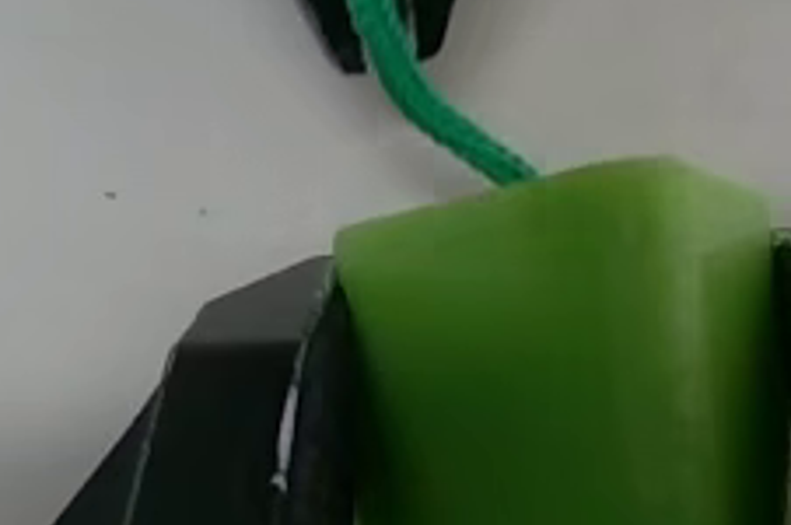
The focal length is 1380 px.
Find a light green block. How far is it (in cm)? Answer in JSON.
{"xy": [561, 411], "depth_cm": 8.1}
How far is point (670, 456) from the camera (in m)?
0.077
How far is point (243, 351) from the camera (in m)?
0.078
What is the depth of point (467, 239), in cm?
8.6
